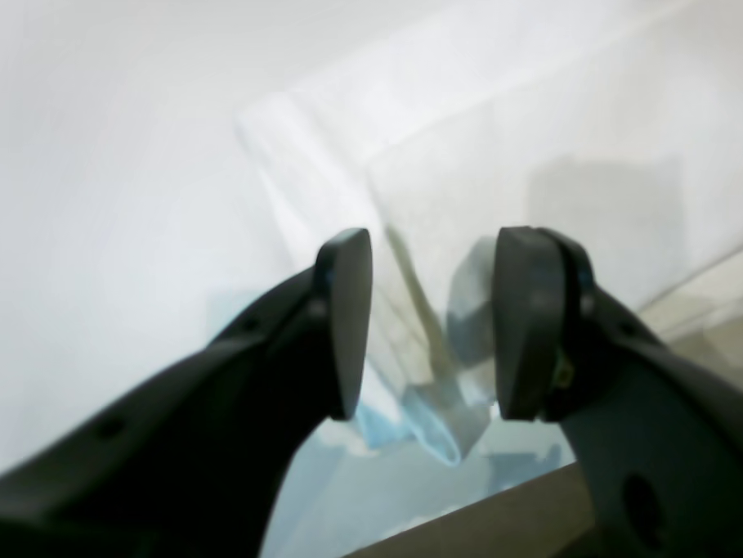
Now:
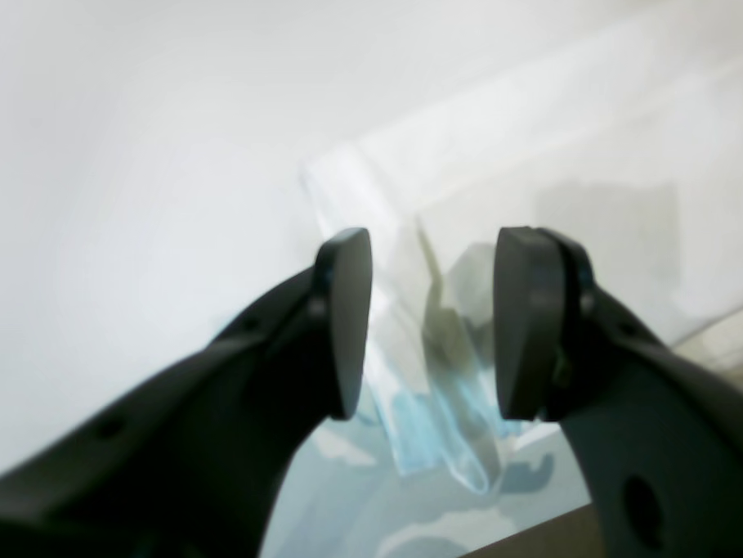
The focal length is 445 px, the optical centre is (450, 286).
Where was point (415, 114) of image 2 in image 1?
[362, 44]
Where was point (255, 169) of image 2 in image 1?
[186, 112]
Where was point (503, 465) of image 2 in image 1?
[474, 435]
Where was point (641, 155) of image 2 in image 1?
[617, 86]
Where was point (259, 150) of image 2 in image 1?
[189, 89]
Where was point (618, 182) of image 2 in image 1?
[592, 117]
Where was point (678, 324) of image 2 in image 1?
[663, 275]
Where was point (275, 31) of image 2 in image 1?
out of view
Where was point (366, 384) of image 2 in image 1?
hidden
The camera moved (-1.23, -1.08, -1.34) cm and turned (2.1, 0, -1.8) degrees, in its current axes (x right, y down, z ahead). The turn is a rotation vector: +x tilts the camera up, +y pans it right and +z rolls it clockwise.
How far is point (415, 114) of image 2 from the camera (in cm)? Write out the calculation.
In image 1: (362, 44)
Lens distortion: small
Without the rotation = (362, 44) rotated by (-2.1, 0, 1.8) degrees = (371, 62)
Shift in y = 62 - 114 = -52 px
Pixels from centre = 62 - 286 = -224 px
Depth = (focal length * move down - pixels from centre * move ahead) / shift = (445 * (-1.08) - (-224) * (-1.34)) / (-52) = (-480.6 - 300.16) / (-52) = -780.76 / (-52) = 15.0 cm
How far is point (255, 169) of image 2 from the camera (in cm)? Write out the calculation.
In image 1: (186, 112)
Lens distortion: small
Without the rotation = (186, 112) rotated by (-2.1, 0, 1.8) degrees = (195, 123)
Shift in x = 195 - 255 = -60 px
Pixels from centre = 195 - 450 = -255 px
Depth = (focal length * move right - pixels from centre * move ahead) / shift = (445 * (-1.23) - (-255) * (-1.34)) / (-60) = (-547.35 - 341.7) / (-60) = -889.05 / (-60) = 14.8 cm
